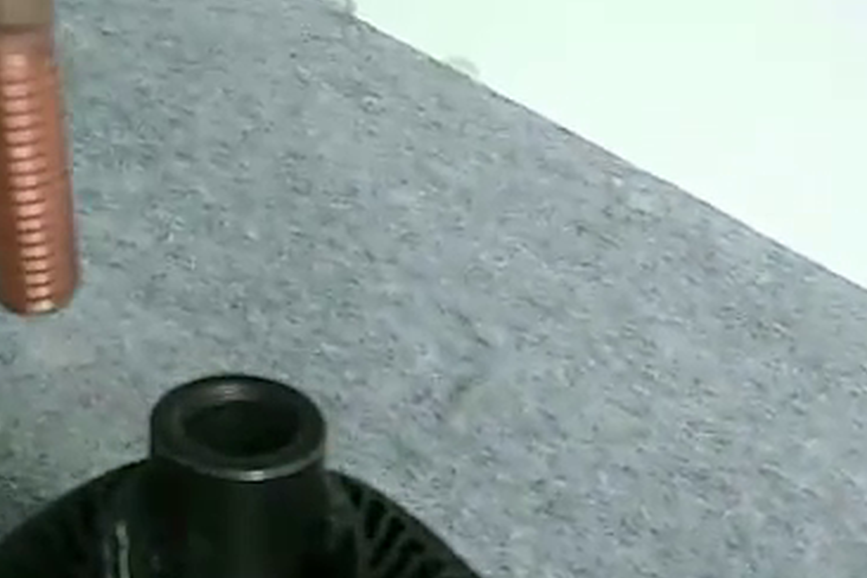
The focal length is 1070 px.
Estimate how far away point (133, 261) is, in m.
0.302
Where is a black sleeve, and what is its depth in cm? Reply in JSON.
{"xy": [228, 538], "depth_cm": 11.0}
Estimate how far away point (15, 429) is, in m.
0.244
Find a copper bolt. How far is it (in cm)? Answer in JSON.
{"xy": [8, 76], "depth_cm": 9.8}
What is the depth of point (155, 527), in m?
0.114
